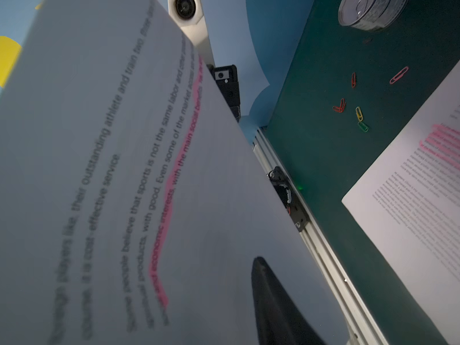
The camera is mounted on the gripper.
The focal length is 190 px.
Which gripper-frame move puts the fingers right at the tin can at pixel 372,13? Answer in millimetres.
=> right: 264 / up: 148 / forward: 324
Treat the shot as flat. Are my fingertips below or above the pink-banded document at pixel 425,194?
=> below
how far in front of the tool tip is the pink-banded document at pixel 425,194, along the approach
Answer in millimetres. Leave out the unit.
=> 164
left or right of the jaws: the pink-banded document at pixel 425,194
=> right
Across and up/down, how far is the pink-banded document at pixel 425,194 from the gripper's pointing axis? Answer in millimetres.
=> right: 303 / down: 73
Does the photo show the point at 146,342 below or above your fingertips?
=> below
